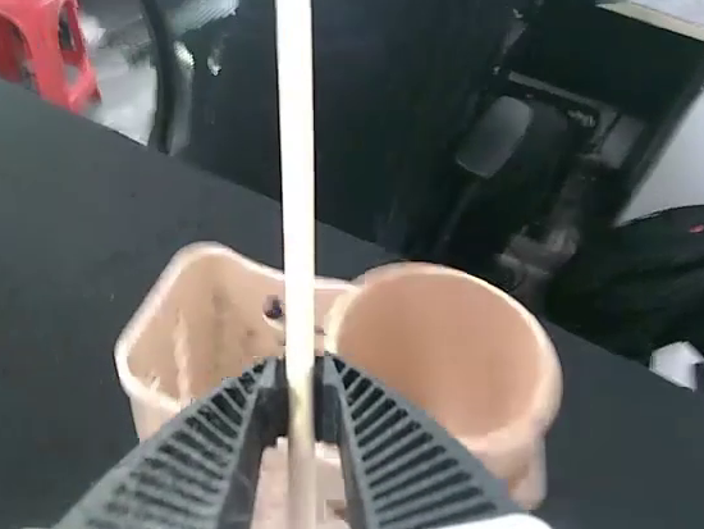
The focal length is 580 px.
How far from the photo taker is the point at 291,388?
127mm

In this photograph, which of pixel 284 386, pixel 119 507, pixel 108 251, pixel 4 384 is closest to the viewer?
pixel 119 507

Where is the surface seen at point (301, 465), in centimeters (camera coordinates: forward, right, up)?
(13.2, -1.1, -4.6)

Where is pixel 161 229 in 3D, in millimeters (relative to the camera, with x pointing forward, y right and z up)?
(444, -146, 27)

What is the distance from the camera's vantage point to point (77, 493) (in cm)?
30.6

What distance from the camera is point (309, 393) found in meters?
0.128

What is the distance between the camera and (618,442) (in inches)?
14.89

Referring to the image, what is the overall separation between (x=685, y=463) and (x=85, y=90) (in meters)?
1.185

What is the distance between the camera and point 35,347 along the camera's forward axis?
0.359m

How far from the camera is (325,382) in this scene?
0.121 meters

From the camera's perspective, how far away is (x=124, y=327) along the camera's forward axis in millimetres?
381

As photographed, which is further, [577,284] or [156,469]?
[577,284]

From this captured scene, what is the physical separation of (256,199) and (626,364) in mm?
309

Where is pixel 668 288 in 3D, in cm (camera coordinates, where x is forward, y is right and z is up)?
(101.8, 54.4, -4.2)

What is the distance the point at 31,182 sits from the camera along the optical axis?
0.457 metres

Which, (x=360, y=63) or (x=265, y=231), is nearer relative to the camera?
(x=265, y=231)

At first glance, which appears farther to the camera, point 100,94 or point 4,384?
point 100,94

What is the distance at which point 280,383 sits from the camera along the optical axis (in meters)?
0.123

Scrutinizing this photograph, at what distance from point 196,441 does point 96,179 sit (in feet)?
1.400

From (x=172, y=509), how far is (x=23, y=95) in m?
0.560

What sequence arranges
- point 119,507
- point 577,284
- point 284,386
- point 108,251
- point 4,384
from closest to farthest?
point 119,507 → point 284,386 → point 4,384 → point 108,251 → point 577,284

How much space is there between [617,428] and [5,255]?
43.3 cm

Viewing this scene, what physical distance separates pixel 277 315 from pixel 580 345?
251mm
